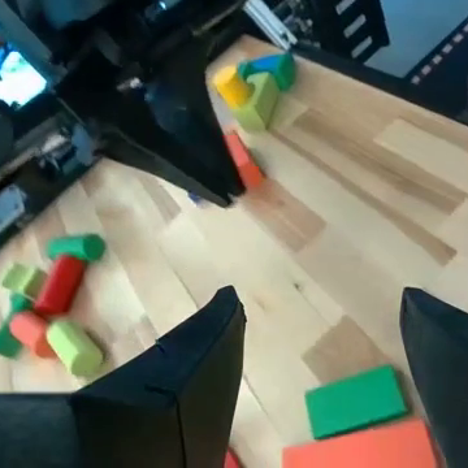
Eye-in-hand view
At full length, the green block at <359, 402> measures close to 6 centimeters.
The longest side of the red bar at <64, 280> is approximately 7 centimeters.
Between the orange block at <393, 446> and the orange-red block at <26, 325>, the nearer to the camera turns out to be the orange block.
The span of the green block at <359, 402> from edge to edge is 3 centimeters.
